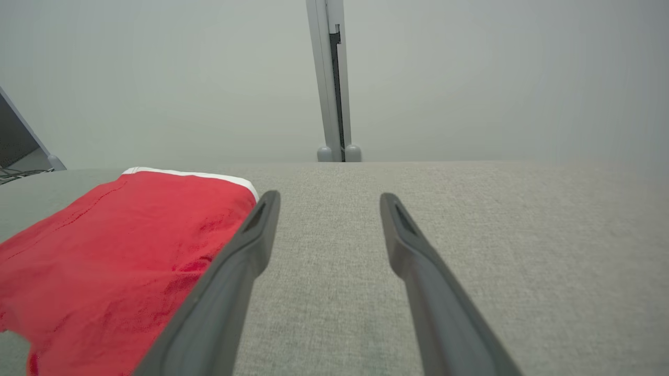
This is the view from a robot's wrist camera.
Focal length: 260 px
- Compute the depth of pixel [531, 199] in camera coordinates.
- 240 millimeters.
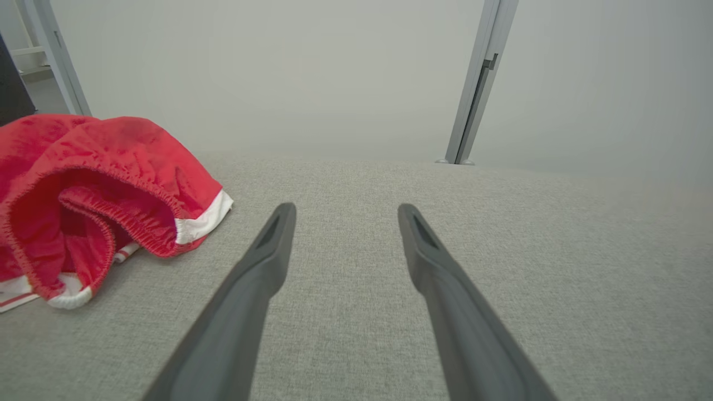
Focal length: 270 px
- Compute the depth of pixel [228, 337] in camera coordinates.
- 61 millimeters.
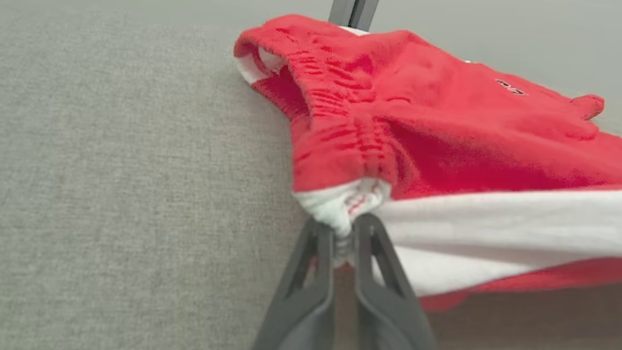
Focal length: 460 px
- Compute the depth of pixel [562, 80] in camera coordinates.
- 748 millimeters.
